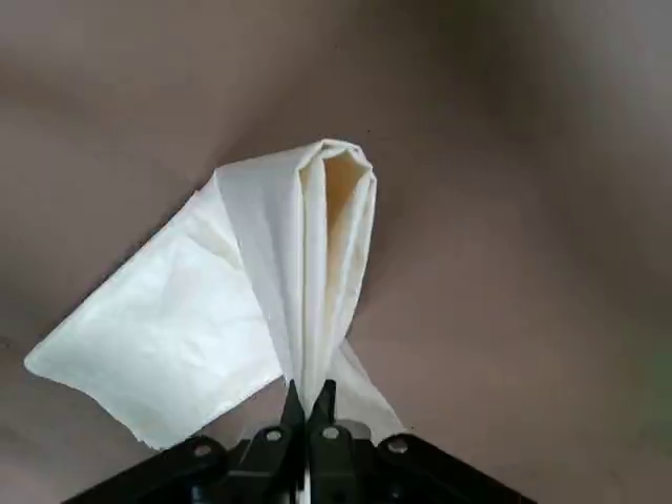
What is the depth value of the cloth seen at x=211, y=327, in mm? The cloth seen at x=211, y=327 sits about 522 millimeters away.
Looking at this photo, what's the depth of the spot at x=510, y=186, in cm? Roughly 44.4 centimeters from the viewpoint.
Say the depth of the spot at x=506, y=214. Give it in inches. 18.0 inches or so.
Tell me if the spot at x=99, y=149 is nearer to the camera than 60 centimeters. yes
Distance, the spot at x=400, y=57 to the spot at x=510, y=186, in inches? It's about 7.1 inches.
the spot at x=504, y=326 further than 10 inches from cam yes
